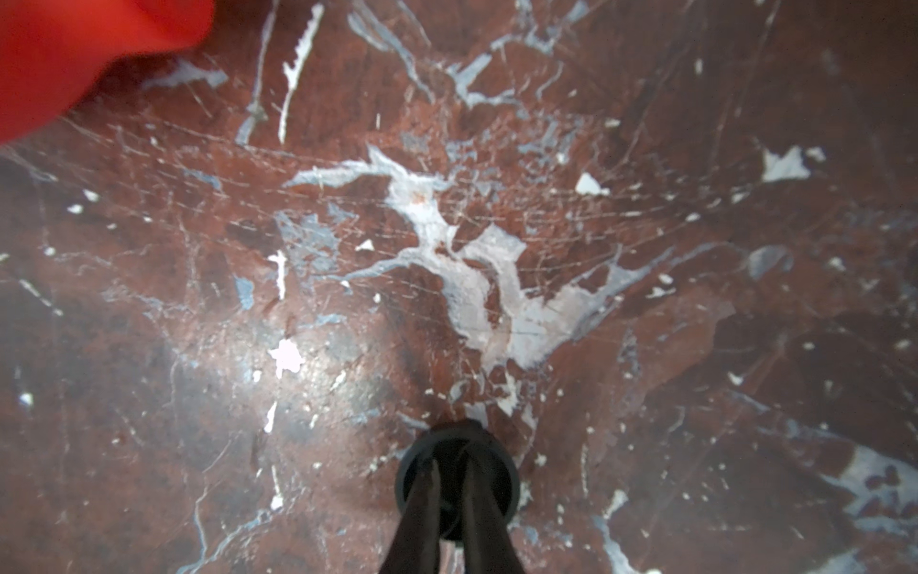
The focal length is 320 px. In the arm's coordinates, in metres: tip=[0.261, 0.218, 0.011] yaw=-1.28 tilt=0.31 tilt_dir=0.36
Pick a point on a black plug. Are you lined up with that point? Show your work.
Black plug: pixel (510, 479)
Where the gripper would land: (450, 470)
Gap right in the image ≈ 0.017 m
Gap up in the image ≈ -0.001 m
Image right, in the arm's axes = (cos(yaw), sin(yaw)) = (cos(-1.28), sin(-1.28)) = (0.287, -0.958)
Image up, in the arm's axes = (-sin(yaw), cos(yaw)) = (0.958, 0.287)
Move = gap right * image right + gap up * image up = 0.017 * (0.287, -0.958) + (-0.001) * (0.958, 0.287) = (0.004, -0.017) m
Goal = tip + move = (0.261, 0.218) + (0.004, -0.017) = (0.265, 0.201) m
Length of the move = sqrt(0.004^2 + (-0.017)^2) = 0.017 m
Lined up (within 0.02 m)? 0.017 < 0.02, so yes
